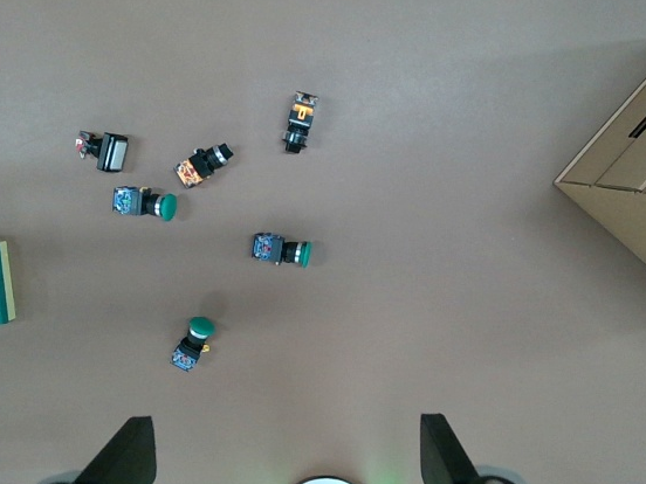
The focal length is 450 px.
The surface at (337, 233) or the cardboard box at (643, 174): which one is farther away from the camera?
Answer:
The surface at (337, 233)
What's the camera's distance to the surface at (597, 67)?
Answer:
23.8 inches
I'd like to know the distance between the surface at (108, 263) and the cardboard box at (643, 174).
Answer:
26.9 inches
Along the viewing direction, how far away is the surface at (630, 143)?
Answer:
21.1 inches
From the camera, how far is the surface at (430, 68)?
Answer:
23.8 inches
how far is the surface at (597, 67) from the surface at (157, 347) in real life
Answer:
28.9 inches
